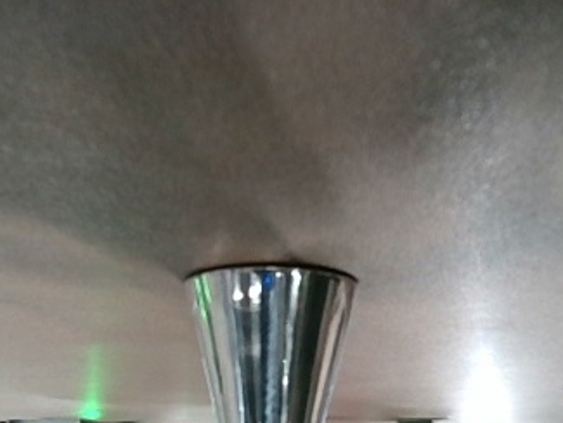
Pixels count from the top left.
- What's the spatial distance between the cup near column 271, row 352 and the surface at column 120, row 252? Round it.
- 4 centimeters
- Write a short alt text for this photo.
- A shiny, tapered metal object against a dull metallic surface, with a green glow on the left and a bright white glare on the right.
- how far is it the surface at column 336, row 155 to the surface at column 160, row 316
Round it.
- 11 centimeters
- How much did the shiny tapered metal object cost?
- Can't tell from the photo.
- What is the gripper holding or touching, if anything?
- Can't tell; no gripper is clearly visible.
